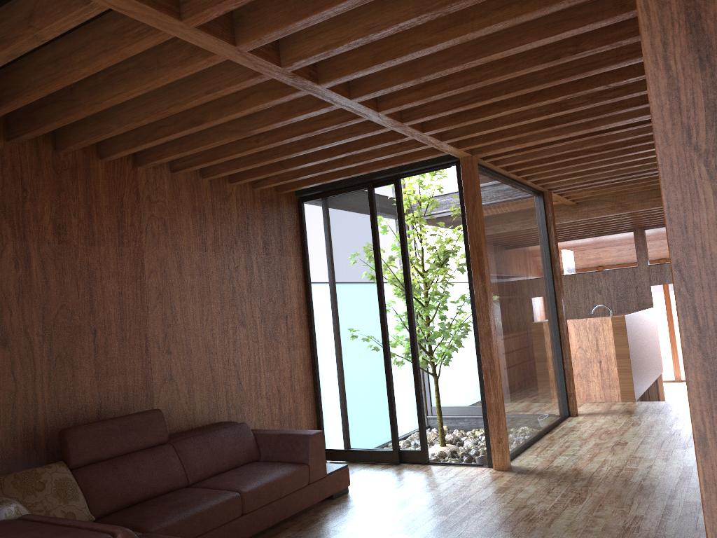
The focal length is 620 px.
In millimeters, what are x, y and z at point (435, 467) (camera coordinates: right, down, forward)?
(510, 1478, 4708)

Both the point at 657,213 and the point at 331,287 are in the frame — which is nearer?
the point at 331,287

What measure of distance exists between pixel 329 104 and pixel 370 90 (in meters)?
0.26

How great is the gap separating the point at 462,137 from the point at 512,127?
0.33 m

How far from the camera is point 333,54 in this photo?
2.62 meters

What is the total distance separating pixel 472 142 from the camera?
432cm

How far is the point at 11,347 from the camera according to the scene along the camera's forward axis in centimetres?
321

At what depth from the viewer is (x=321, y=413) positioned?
5307 mm

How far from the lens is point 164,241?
415 centimetres

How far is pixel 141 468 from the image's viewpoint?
3401 mm

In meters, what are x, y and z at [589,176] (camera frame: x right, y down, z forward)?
(2.13, -0.92, 6.00)

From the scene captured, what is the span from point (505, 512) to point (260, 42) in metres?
2.80

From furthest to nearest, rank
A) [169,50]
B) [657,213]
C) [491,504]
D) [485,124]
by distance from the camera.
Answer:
[657,213]
[485,124]
[491,504]
[169,50]

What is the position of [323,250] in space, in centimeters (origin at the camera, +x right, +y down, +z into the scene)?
(-39, -19, 533)

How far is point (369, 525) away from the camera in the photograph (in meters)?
3.55

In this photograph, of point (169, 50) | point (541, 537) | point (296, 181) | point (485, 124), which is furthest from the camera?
point (296, 181)

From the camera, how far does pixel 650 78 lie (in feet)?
1.57

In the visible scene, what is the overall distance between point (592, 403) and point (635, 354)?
2.53ft

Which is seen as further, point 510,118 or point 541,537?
point 510,118

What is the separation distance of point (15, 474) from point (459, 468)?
9.58 ft

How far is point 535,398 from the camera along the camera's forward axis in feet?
17.9

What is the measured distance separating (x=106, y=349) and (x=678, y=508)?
3.34 meters

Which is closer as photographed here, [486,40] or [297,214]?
[486,40]
